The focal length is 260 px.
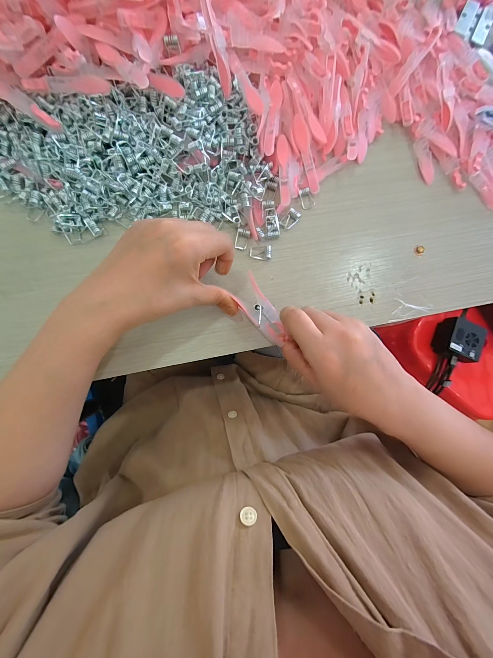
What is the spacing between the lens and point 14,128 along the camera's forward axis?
10.21 inches

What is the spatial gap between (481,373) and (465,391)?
0.203 ft

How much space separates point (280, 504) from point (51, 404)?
18.0cm

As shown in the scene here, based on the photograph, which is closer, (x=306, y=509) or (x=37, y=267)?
(x=306, y=509)

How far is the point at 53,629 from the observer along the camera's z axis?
0.437 ft

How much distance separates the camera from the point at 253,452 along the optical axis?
26.9 centimetres

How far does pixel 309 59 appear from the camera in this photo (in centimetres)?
28.1

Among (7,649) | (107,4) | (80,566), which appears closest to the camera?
(7,649)

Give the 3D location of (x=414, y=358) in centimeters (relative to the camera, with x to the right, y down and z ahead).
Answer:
(36.9, 6.4, 56.8)

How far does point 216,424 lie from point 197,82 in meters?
0.37

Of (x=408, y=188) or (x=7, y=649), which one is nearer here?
(x=7, y=649)

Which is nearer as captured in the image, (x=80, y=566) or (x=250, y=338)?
(x=80, y=566)

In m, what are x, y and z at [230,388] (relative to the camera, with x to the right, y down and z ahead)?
(-0.021, 0.079, 0.346)

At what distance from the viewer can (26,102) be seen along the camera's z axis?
24.0 centimetres

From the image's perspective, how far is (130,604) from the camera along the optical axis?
0.14 meters

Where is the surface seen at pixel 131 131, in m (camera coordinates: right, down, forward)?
(-0.117, -0.199, 0.262)

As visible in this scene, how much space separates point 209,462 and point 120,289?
197 mm

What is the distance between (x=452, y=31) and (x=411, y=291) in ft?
1.10

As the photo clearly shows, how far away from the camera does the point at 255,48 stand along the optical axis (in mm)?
272

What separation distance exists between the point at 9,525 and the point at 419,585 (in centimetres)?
27.6

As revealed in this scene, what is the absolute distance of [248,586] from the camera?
0.15 metres

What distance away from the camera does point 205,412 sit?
12.52 inches

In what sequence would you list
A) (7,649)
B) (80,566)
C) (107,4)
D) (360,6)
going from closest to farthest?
(7,649) → (80,566) → (107,4) → (360,6)
